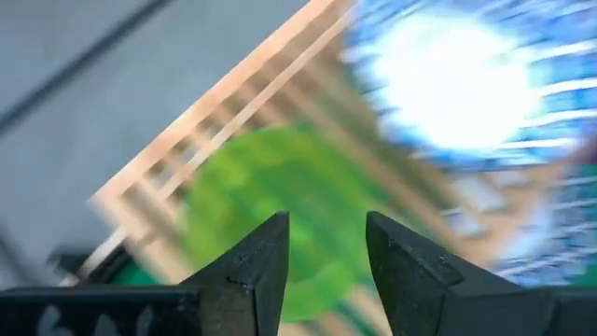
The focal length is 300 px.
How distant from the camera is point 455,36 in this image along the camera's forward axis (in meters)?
0.236

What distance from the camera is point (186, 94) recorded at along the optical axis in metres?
1.133

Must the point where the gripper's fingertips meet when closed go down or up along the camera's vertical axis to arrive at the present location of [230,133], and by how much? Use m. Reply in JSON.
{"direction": "up", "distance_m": 0.050}

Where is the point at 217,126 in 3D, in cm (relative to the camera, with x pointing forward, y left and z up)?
(24.5, 6.8, 3.6)

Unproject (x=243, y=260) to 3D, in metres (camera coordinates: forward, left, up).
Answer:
(0.068, 0.013, -0.020)

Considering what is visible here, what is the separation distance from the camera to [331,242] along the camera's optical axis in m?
0.219

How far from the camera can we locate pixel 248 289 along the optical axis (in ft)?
0.187

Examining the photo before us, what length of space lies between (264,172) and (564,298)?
0.640 feet

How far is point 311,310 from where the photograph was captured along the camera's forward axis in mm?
197

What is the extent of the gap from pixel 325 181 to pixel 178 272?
126 mm

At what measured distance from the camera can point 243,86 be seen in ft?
0.823

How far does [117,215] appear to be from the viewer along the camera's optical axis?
22.9 centimetres

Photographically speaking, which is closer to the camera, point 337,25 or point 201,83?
point 337,25

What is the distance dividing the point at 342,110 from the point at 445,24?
104 mm

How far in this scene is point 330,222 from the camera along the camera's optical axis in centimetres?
22.3

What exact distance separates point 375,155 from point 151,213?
0.594 feet

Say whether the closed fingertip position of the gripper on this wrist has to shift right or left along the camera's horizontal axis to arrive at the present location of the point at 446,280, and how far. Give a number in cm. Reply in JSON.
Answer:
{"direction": "right", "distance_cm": 1.9}

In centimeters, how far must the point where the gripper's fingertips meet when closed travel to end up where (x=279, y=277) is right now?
3.3

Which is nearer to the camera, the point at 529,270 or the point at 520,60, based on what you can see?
the point at 520,60

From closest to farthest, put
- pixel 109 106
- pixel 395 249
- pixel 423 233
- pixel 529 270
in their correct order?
pixel 395 249 < pixel 423 233 < pixel 529 270 < pixel 109 106

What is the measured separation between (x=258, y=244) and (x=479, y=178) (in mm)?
220

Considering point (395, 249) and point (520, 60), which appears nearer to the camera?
point (395, 249)

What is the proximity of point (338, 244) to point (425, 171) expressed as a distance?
8.9cm

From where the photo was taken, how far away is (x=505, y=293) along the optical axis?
4.4 cm

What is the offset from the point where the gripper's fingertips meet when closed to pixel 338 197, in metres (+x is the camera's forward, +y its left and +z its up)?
(0.116, -0.017, -0.001)

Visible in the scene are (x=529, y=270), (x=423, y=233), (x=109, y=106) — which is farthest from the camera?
(x=109, y=106)

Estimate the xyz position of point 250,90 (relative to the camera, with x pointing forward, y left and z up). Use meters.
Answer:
(0.251, 0.042, 0.067)
